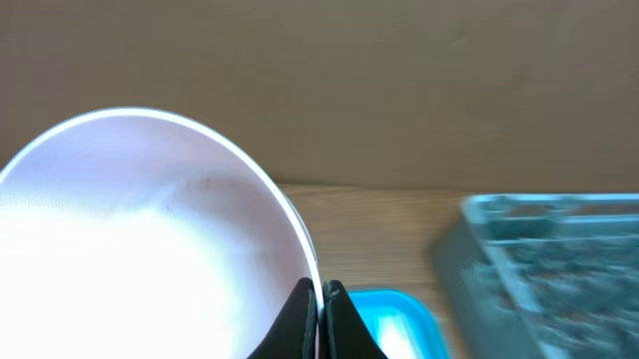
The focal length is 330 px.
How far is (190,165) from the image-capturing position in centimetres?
13.8

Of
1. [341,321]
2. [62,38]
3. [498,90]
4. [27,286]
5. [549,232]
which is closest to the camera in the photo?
[341,321]

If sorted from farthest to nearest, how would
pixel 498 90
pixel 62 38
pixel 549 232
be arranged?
pixel 549 232 → pixel 498 90 → pixel 62 38

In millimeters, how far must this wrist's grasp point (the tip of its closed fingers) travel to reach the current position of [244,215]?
53

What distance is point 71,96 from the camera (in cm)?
35.9

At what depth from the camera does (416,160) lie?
479mm

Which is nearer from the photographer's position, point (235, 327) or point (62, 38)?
point (235, 327)

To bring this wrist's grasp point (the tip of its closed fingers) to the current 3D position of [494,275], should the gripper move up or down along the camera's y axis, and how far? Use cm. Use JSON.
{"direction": "down", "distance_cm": 6.1}

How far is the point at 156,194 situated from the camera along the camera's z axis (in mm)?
142

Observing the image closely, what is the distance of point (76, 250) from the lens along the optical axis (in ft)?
0.420

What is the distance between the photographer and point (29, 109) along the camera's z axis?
365 millimetres

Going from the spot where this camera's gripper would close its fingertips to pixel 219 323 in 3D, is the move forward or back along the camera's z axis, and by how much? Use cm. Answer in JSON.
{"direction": "forward", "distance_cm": 3.5}

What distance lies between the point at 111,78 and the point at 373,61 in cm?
28.7

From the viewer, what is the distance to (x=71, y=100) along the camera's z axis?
36.2 cm

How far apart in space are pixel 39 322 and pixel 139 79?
0.992 feet

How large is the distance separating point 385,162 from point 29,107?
443 millimetres

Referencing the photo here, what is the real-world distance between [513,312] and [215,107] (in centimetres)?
37.8

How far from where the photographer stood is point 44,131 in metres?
0.388

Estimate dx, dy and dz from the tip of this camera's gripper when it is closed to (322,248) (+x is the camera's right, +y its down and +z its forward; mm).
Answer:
(4, 55, 325)

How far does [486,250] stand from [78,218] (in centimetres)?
34.0

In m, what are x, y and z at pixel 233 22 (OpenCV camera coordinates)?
(-0.086, -0.156, 0.318)

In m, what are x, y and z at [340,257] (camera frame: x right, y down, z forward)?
(0.026, 0.099, 0.415)

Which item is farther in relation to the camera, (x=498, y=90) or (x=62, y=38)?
(x=498, y=90)

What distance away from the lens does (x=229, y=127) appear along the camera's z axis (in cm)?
40.7

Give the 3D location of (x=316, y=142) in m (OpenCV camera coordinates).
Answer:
(-0.006, -0.051, 0.436)

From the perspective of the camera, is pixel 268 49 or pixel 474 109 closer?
pixel 268 49

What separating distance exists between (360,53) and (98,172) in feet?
0.964
